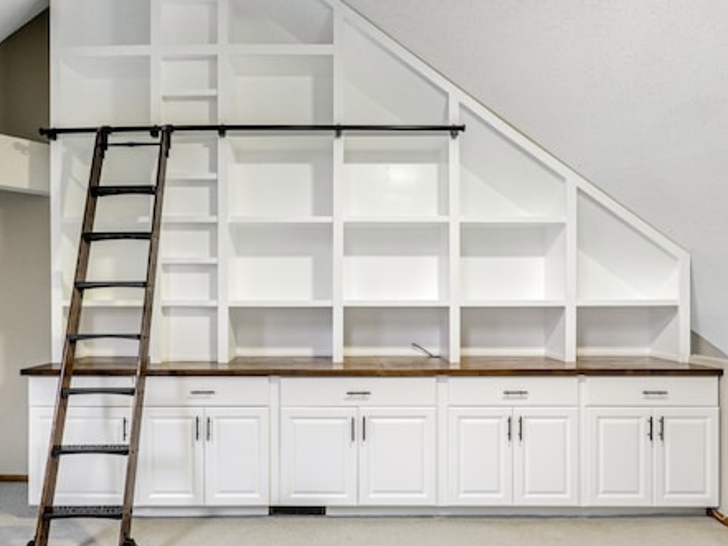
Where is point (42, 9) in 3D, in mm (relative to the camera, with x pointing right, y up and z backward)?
(-2138, 1749, -3817)

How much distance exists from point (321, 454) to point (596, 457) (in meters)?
1.55

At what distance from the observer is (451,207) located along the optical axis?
3.62 meters

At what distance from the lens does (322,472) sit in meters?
3.21

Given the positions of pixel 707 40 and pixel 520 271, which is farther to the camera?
pixel 520 271

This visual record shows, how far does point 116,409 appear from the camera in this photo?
319cm

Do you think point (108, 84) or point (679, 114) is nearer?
point (679, 114)

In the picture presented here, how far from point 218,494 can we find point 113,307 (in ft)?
4.82

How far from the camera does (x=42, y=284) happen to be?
3.91m

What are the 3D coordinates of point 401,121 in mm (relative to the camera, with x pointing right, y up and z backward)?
(248, 1011, -3943)

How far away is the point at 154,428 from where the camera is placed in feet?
10.4

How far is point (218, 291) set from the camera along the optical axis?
355 cm

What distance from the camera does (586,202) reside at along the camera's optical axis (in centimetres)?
366

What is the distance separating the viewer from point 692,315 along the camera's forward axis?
368 cm

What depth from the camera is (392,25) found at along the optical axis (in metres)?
3.52

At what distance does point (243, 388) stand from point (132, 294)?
1.19 meters

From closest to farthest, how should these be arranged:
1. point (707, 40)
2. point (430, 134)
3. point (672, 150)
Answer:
1. point (707, 40)
2. point (672, 150)
3. point (430, 134)

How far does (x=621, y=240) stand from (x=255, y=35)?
2714mm

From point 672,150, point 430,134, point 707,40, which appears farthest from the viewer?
point 430,134

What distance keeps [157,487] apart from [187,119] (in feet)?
7.59

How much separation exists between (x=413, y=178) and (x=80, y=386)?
2.47 meters

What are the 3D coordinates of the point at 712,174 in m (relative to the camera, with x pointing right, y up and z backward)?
(1.70, 0.48, -2.96)
